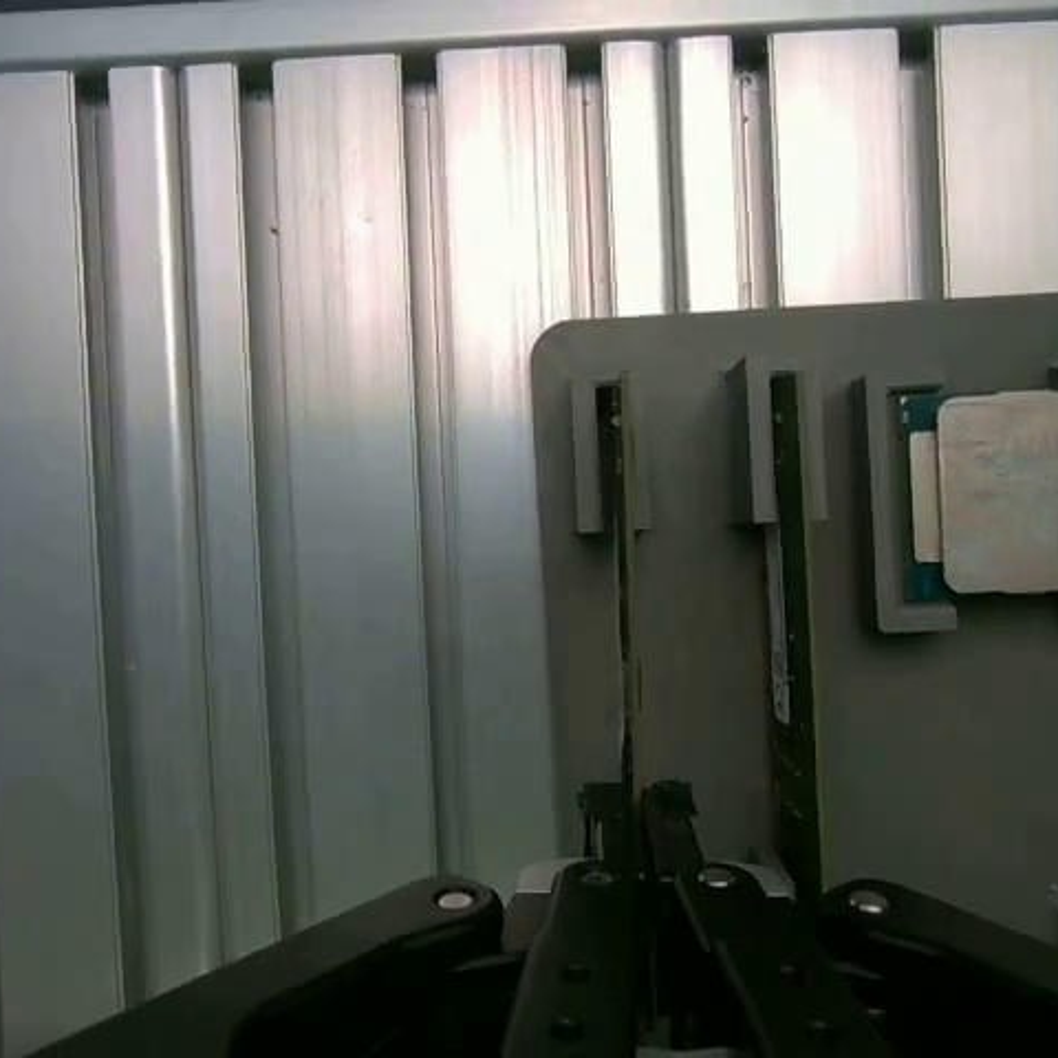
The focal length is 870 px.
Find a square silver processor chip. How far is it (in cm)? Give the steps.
Position in the image: (1032, 505)
Opposite edges: (1034, 391), (1034, 591)
Apparent span = 591 − 391 = 200 px
Physical span ≈ 4.4 cm
Distance from the camera = focal length × physical span / apparent span = 870 × 4.4 / 200 = 19.1 cm
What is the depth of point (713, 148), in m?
0.21
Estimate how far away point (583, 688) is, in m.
0.21
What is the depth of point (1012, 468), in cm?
18.9
